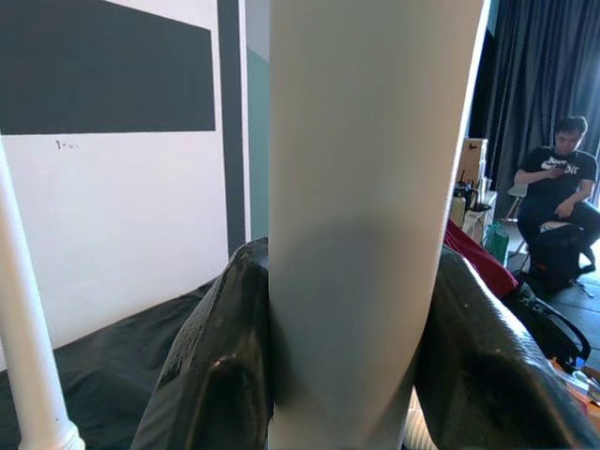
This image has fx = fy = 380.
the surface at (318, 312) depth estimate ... 62mm
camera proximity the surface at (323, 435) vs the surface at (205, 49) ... the surface at (323, 435)
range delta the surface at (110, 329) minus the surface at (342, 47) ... 675mm
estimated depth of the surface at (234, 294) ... 66mm
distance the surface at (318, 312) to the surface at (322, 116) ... 31mm
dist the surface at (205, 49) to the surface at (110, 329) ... 642mm
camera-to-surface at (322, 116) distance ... 57mm
